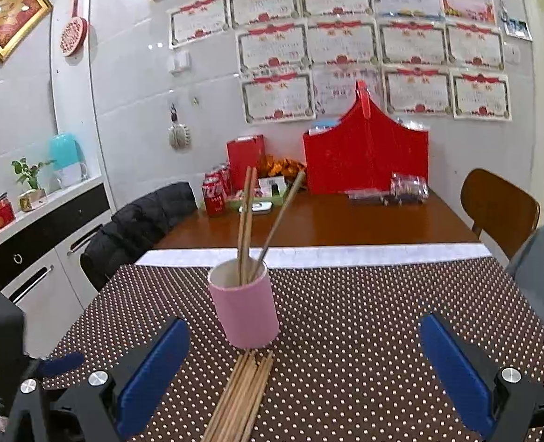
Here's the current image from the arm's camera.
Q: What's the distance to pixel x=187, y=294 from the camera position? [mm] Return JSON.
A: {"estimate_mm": 524}
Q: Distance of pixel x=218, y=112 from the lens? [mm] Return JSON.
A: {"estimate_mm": 1118}
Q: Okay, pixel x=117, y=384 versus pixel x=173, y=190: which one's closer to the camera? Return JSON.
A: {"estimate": "pixel x=117, y=384"}
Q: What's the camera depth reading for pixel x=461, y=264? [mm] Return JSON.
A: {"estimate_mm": 460}
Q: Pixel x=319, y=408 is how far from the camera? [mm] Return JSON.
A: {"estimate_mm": 274}
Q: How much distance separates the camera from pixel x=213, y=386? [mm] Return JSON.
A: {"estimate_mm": 323}
